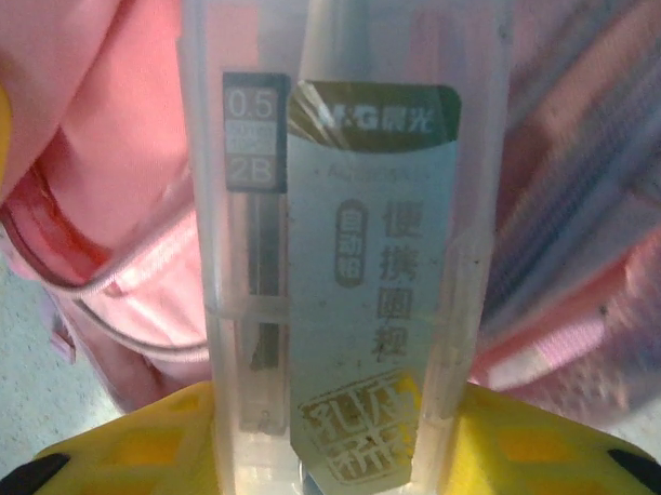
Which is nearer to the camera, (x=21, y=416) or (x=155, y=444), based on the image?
(x=155, y=444)

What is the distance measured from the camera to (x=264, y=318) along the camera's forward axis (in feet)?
0.234

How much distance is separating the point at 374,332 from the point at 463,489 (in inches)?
1.12

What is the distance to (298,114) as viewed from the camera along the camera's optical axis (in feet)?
0.203

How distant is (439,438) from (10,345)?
377 millimetres

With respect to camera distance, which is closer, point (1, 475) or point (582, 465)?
point (582, 465)

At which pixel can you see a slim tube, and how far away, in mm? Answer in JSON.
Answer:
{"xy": [251, 235], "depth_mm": 68}

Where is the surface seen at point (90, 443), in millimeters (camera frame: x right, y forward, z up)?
(-38, 66, -31)

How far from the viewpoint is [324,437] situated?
7.5 cm

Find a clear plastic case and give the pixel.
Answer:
[348, 202]

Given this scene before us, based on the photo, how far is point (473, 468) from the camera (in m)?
0.062

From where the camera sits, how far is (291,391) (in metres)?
0.074

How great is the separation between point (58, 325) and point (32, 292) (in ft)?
0.109

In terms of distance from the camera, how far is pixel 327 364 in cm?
7.2

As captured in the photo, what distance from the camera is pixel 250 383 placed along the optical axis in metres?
0.075

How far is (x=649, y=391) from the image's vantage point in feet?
0.467

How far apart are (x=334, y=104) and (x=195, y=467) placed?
2.24 inches

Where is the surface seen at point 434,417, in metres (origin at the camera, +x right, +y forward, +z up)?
(0.019, 0.075, -0.030)

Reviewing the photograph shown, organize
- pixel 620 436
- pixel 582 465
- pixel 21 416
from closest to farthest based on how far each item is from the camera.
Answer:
pixel 582 465 < pixel 620 436 < pixel 21 416
